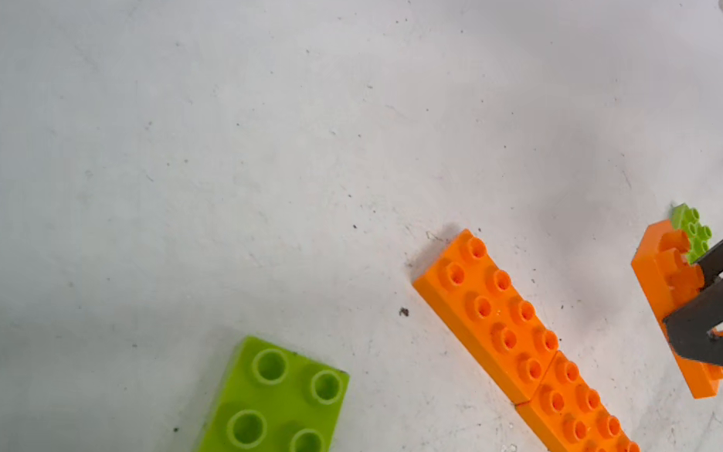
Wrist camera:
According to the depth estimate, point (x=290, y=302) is 17.4 cm from the camera.
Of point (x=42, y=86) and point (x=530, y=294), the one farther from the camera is point (x=530, y=294).
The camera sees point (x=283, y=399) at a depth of 15.2 cm.
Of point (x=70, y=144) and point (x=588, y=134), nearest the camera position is point (x=70, y=144).
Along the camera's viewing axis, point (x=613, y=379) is 23.2 cm out.
